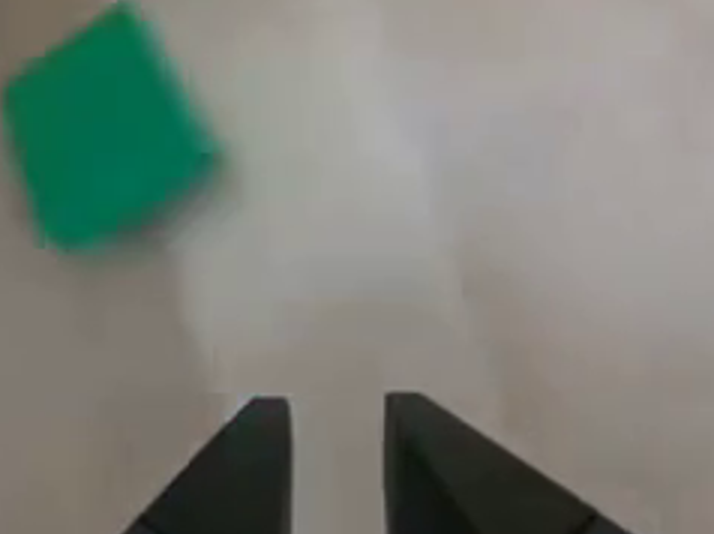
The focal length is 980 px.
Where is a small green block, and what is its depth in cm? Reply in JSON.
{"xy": [112, 142], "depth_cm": 15.9}
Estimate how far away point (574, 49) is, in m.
0.165
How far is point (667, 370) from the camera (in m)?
0.160
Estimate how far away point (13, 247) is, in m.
0.180
